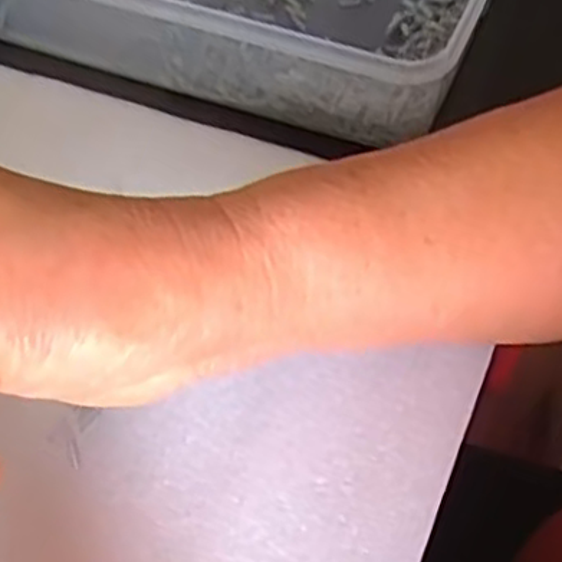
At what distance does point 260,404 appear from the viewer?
31.0 centimetres

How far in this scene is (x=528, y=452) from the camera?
70.8 cm

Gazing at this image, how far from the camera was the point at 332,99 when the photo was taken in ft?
1.247

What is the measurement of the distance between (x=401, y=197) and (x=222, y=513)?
0.119 meters

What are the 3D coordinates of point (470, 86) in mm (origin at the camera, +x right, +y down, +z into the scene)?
(111, -112, 543)

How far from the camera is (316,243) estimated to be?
0.788ft

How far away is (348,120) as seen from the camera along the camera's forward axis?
0.382 m

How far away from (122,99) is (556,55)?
261 mm

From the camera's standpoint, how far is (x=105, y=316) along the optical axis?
207 millimetres

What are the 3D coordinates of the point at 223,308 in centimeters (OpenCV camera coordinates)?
(-1.5, 0.7, 22.5)

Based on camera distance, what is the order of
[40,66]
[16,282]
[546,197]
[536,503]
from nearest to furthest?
[16,282] → [546,197] → [40,66] → [536,503]

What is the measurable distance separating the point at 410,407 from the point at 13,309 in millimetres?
162

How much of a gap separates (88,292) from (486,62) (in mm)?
386

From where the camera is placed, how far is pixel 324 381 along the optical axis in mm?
315

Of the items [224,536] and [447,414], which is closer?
[224,536]

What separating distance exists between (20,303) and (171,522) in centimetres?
11.8

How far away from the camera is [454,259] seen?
26.5cm

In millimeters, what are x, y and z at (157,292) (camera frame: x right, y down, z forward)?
(-31, 3, 212)

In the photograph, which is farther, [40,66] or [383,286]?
[40,66]

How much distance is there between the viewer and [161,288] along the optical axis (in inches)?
8.38

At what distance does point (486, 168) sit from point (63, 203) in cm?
13.3

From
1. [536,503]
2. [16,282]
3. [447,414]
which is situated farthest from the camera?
[536,503]

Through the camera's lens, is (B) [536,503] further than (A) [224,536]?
Yes
